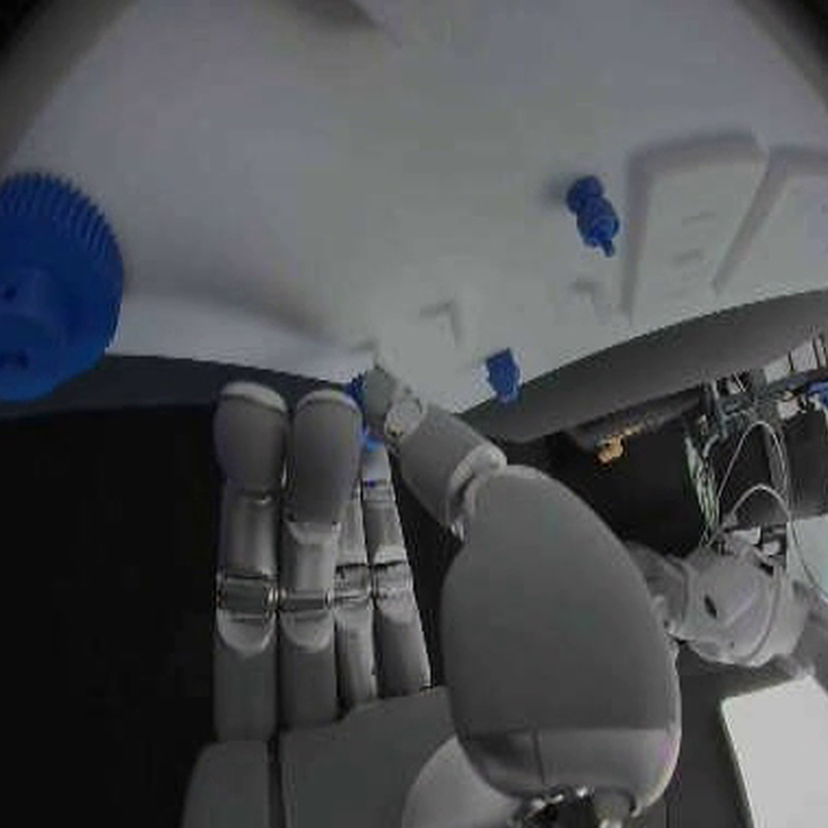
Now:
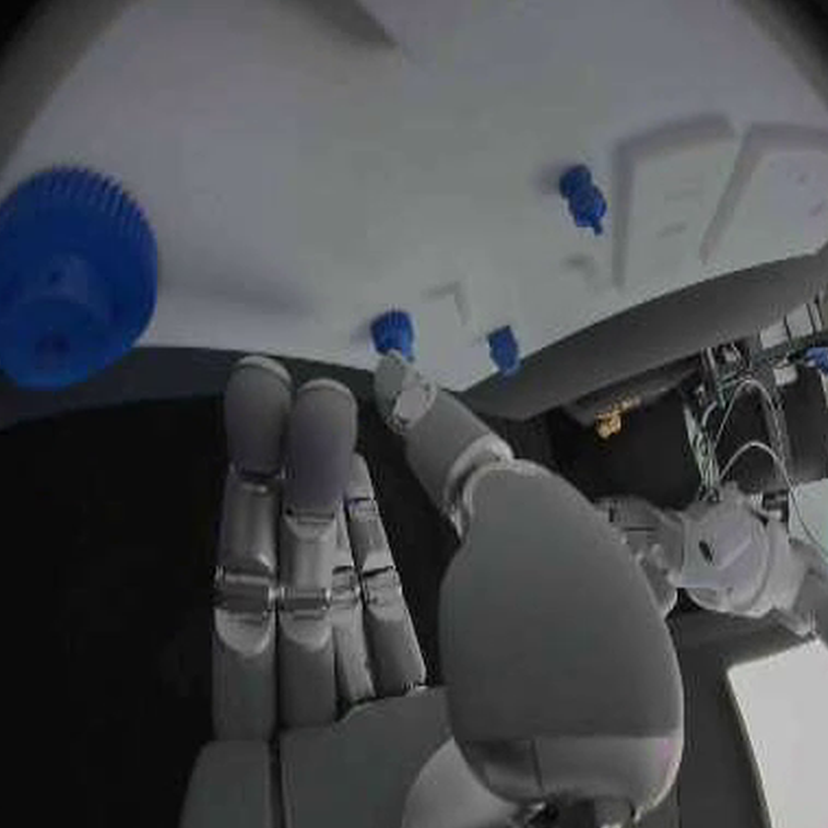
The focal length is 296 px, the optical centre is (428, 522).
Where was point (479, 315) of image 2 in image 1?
[475, 338]
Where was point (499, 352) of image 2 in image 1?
[496, 377]
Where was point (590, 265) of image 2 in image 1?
[598, 290]
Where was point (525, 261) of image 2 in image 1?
[526, 282]
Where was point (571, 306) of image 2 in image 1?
[575, 333]
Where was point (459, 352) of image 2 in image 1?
[454, 375]
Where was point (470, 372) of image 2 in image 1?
[466, 396]
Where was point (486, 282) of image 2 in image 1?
[483, 303]
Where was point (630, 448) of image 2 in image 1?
[630, 475]
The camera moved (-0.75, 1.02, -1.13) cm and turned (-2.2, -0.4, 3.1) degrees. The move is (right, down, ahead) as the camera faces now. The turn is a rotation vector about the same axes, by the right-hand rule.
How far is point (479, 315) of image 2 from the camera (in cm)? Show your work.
Same point in image 1: (475, 338)
Lens distortion: too large to triangulate
Estimated depth ≈ 16.2 cm
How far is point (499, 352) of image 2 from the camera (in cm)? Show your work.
Same point in image 1: (496, 377)
Lens distortion: too large to triangulate
Estimated depth ≈ 18.6 cm
